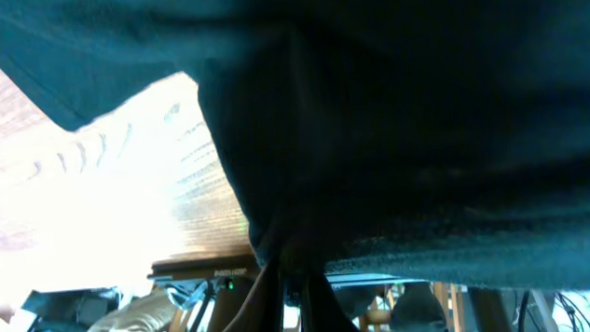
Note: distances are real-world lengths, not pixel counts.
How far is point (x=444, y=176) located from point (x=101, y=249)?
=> 45 centimetres
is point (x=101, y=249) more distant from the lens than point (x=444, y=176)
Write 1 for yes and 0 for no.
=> 1
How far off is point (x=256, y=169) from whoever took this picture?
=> 15 centimetres
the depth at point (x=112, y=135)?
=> 24 centimetres
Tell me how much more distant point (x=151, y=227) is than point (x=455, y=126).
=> 20 centimetres
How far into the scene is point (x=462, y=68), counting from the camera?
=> 14 centimetres
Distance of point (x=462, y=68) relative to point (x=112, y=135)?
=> 24 centimetres
